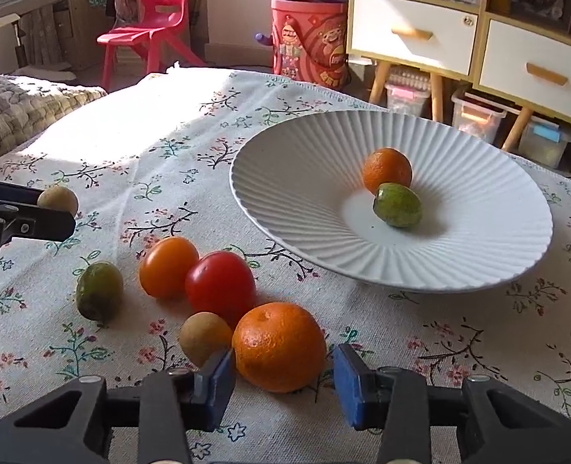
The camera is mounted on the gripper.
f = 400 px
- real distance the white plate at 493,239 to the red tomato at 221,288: 166mm.
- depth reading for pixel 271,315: 145mm.
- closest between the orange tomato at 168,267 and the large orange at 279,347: The large orange.
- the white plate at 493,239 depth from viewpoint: 227mm.
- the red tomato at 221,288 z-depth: 199mm.
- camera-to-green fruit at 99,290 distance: 199mm.
